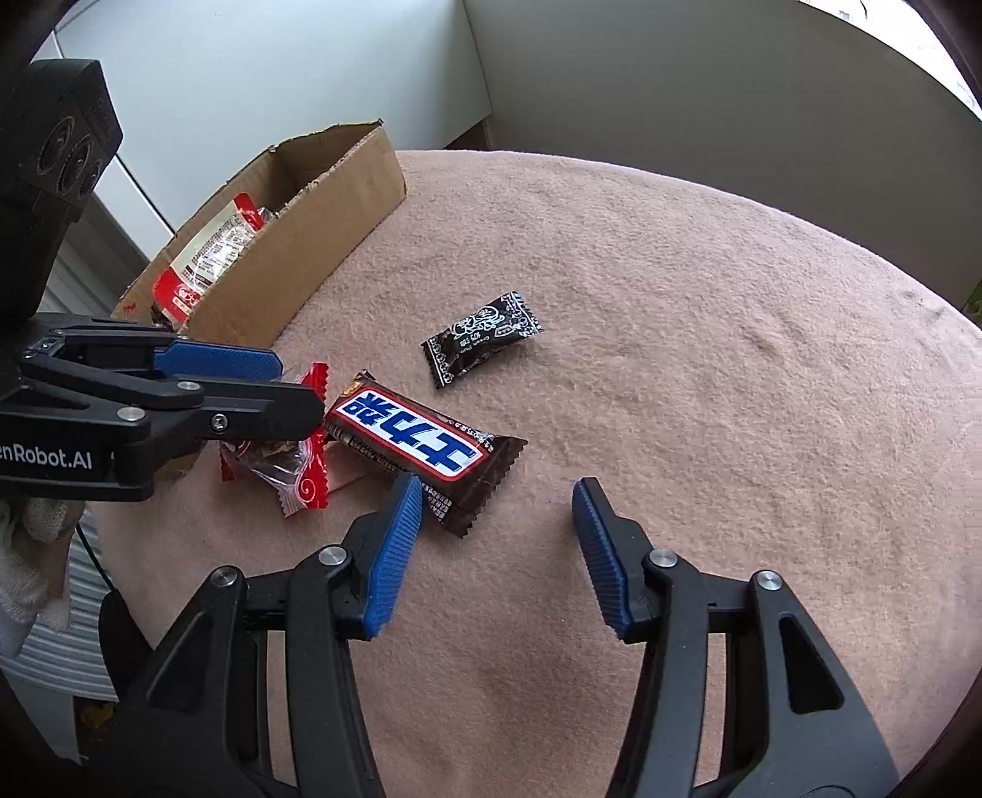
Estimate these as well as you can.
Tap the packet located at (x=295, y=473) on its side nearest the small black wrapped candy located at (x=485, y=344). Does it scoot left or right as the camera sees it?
Left
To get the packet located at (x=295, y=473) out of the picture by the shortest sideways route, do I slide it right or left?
Left
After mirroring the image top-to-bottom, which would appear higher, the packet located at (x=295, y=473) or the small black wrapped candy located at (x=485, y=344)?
The packet
